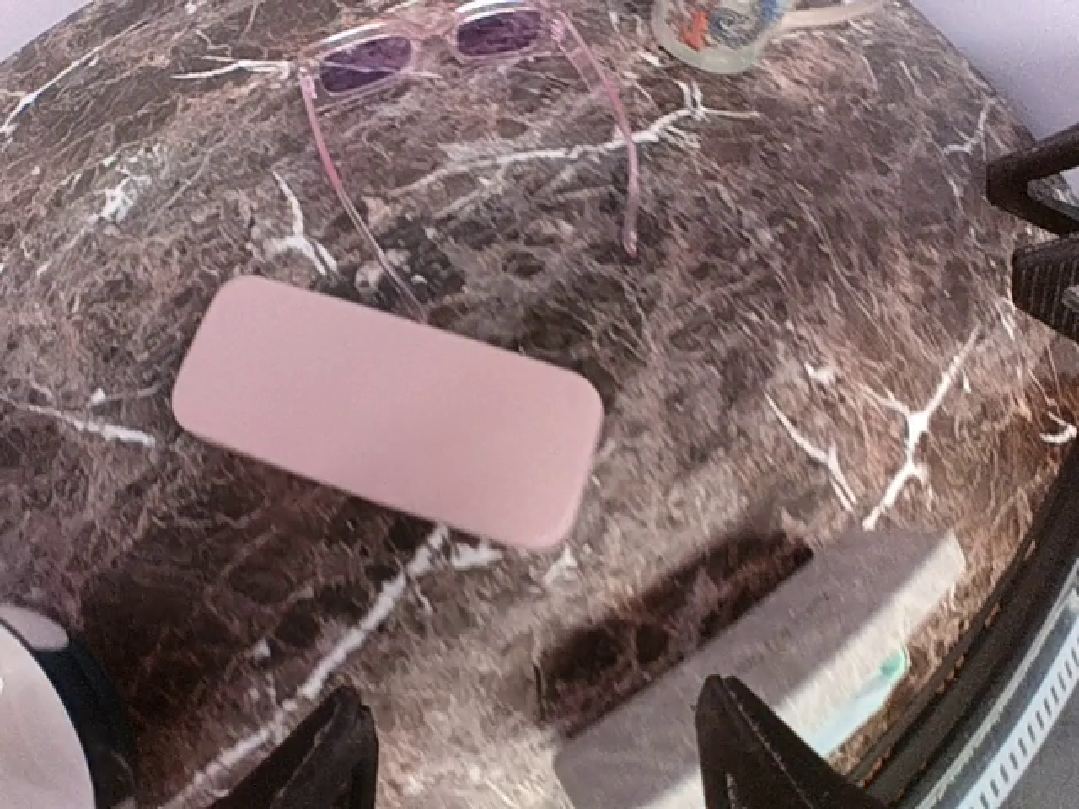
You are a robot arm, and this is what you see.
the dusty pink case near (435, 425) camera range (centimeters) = 21
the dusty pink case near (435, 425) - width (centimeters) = 7
